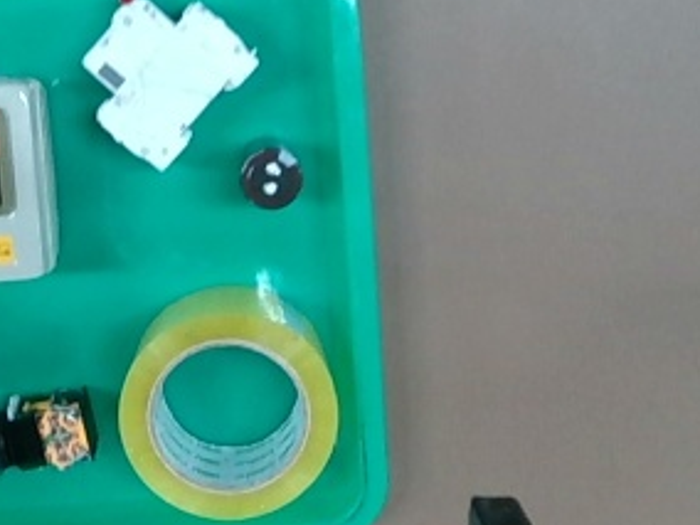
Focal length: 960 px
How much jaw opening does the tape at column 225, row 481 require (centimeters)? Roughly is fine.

Around 11 cm across.

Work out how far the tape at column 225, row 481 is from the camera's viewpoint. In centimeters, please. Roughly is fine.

Estimated at 49 cm.

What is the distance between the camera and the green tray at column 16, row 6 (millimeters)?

I'd say 490 mm.

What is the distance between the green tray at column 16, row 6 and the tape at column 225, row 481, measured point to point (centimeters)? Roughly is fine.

My estimate is 27 cm.

